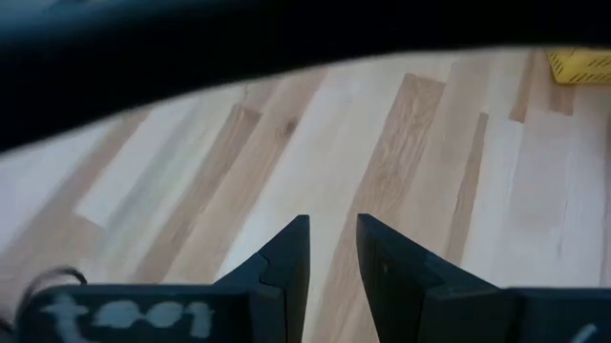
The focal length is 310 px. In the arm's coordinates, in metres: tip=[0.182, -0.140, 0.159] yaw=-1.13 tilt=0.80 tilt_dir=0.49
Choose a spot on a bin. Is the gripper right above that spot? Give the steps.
Bin: at (581, 65)
Going straight down, the gripper lands at: (329, 285)
Gap right in the picture ≈ 0.262 m
Gap up in the picture ≈ 0.206 m
Picture right, in the arm's axes = (cos(yaw), sin(yaw)) = (cos(-1.13), sin(-1.13)) = (0.427, -0.904)
Picture up, in the arm's axes = (-sin(yaw), cos(yaw)) = (0.904, 0.427)
Move = gap right * picture right + gap up * picture up = 0.262 * (0.427, -0.904) + 0.206 * (0.904, 0.427) = (0.298, -0.149) m
Goal = tip + move = (0.182, -0.140) + (0.298, -0.149) = (0.480, -0.289) m
Length of the move = sqrt(0.298^2 + (-0.149)^2) = 0.333 m
Lined up (within 0.02 m)? 0.333 >= 0.02, so no
